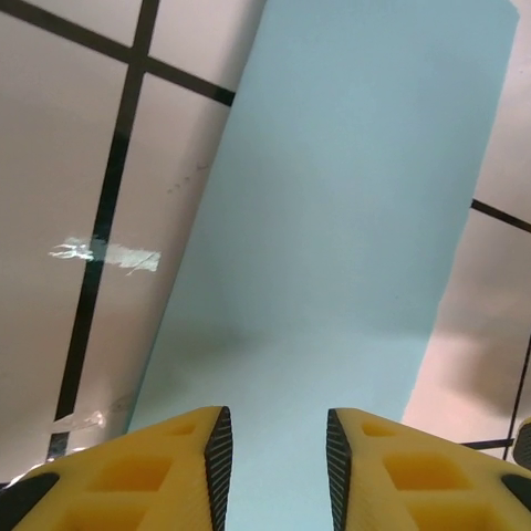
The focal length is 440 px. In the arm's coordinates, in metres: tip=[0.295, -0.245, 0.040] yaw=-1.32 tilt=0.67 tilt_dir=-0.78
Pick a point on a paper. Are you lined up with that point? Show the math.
Paper: pixel (364, 199)
Where the gripper would land if lowered straight down: (214, 380)
Error right in the picture ≈ 0.052 m
Error up in the picture ≈ 0.050 m
Picture right, in the arm's axes = (cos(yaw), sin(yaw)) = (cos(-1.32), sin(-1.32)) = (0.248, -0.969)
Picture up, in the arm's axes = (-sin(yaw), cos(yaw)) = (0.969, 0.248)
Move = error right × picture right + error up × picture up = 0.052 × (0.248, -0.969) + 0.050 × (0.969, 0.248) = (0.061, -0.038) m
New position = tip + move = (0.295, -0.245) + (0.061, -0.038) = (0.356, -0.283) m
Length of the move = √(0.061² + (-0.038)²) = 0.072 m
Lined up (within 0.02 m)? 0.072 ≥ 0.02, so no
